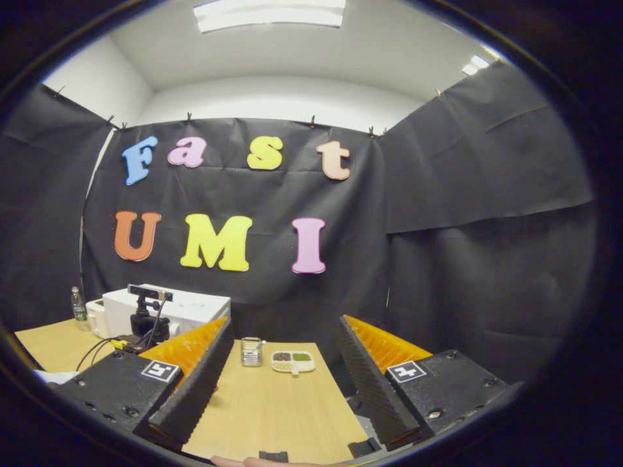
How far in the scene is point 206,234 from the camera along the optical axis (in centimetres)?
95.3

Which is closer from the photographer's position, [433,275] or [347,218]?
[433,275]

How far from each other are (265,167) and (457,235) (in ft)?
3.28

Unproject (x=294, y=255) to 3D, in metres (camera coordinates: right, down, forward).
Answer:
(-0.080, 0.126, 1.022)

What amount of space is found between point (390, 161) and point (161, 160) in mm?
1360

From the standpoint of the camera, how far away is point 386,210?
110.8cm

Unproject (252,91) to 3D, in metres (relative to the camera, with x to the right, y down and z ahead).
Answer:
(-0.492, -1.552, 1.486)

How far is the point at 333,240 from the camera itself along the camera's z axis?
1051mm

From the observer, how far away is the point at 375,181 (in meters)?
1.15

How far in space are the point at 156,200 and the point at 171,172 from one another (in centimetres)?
20.3

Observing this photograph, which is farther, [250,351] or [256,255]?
[256,255]

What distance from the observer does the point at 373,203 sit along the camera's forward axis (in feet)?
3.67

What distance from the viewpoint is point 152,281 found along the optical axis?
2.733 feet

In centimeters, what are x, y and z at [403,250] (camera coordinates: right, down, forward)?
(46.1, 9.3, 96.2)

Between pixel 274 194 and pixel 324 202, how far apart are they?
0.27m

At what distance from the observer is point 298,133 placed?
44.79 inches

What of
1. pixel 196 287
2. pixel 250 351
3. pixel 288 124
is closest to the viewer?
pixel 250 351

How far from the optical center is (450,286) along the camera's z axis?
2.112ft

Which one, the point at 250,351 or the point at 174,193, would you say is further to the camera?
the point at 174,193

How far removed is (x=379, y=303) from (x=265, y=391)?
0.77m

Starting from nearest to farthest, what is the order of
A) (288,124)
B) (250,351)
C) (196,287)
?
(250,351) < (196,287) < (288,124)

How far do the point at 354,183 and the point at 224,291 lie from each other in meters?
0.94

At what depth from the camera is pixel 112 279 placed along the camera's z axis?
29.33 inches
